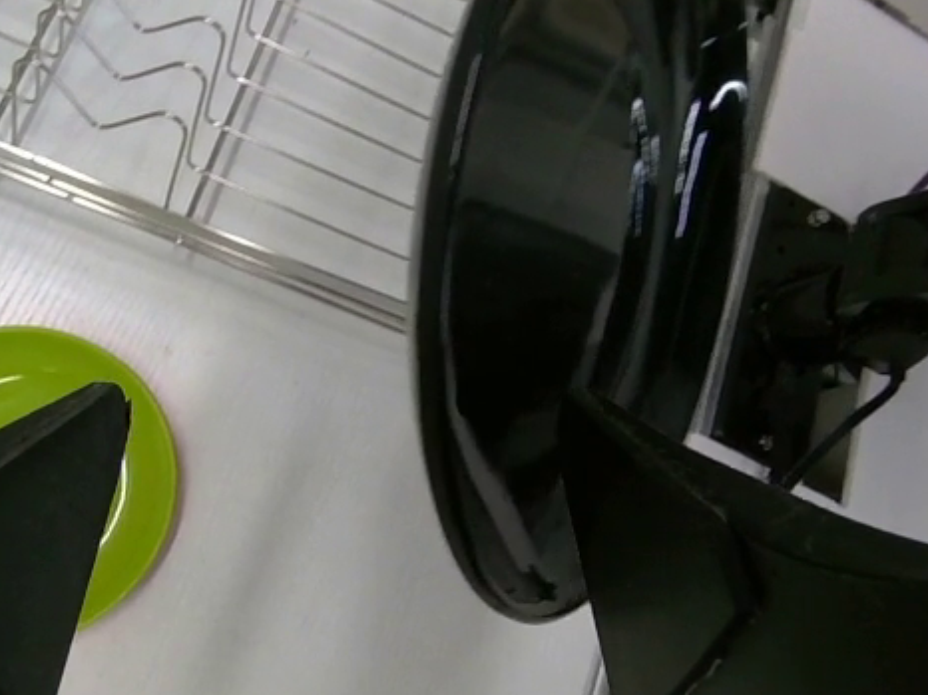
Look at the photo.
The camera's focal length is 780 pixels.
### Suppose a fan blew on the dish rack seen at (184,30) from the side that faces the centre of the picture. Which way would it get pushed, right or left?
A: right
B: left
B: left

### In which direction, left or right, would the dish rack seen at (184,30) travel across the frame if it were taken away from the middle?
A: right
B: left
B: left

